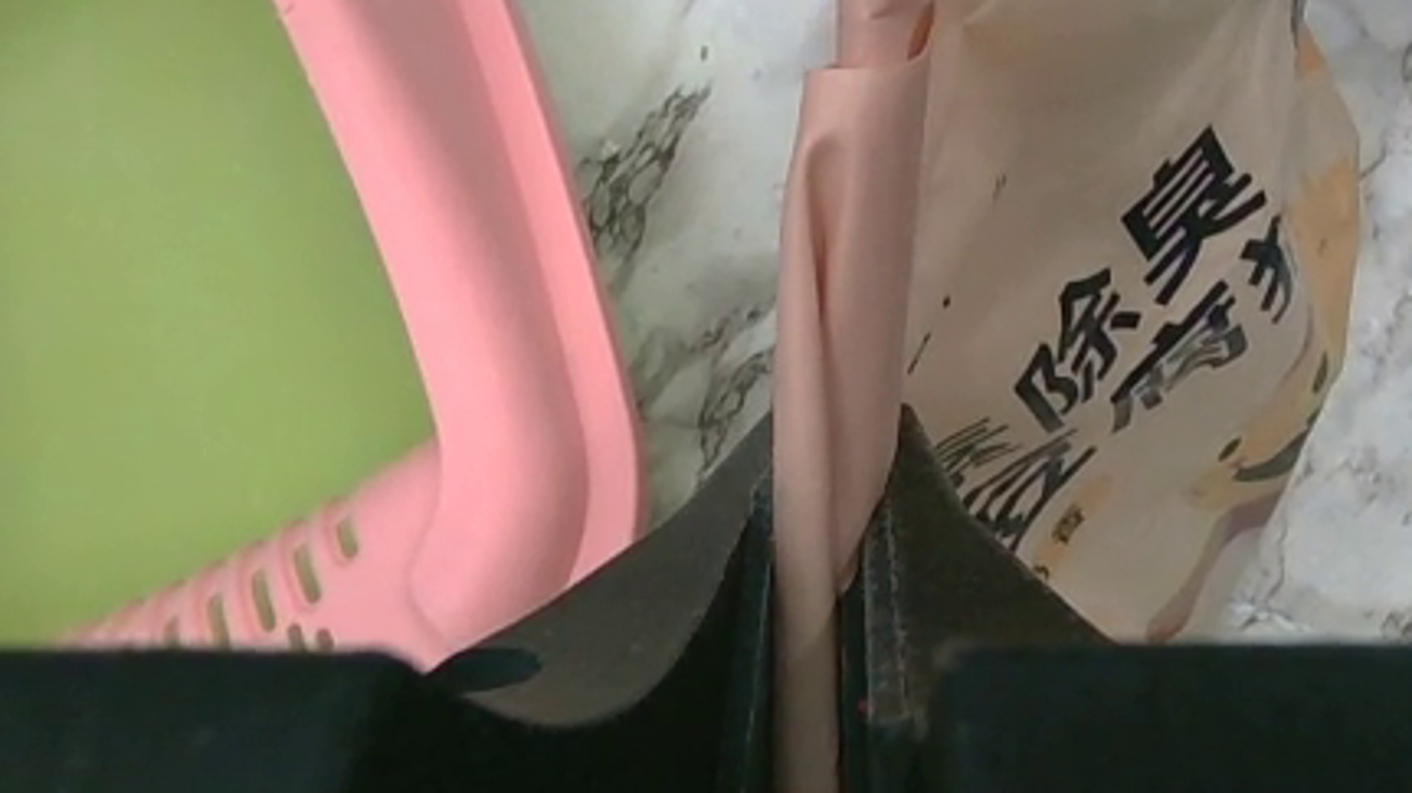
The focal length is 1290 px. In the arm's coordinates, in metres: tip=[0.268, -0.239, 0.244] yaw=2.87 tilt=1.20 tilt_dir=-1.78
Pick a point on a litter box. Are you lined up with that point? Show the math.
Litter box: at (224, 335)
Going straight down, the gripper lands at: (984, 585)
Offset right in the picture ≈ -0.242 m
Offset up in the picture ≈ 0.080 m
Picture right, in the arm's axes = (cos(yaw), sin(yaw)) = (cos(2.87), sin(2.87)) = (-0.963, 0.268)
Picture up, in the arm's axes = (-sin(yaw), cos(yaw)) = (-0.268, -0.963)
Move = offset right × picture right + offset up × picture up = -0.242 × (-0.963, 0.268) + 0.080 × (-0.268, -0.963) = (0.212, -0.142) m
Goal = tip + move = (0.268, -0.239) + (0.212, -0.142) = (0.480, -0.381) m
Length of the move = √(0.212² + (-0.142)²) = 0.255 m
Lined up (within 0.02 m)? 0.255 ≥ 0.02, so no
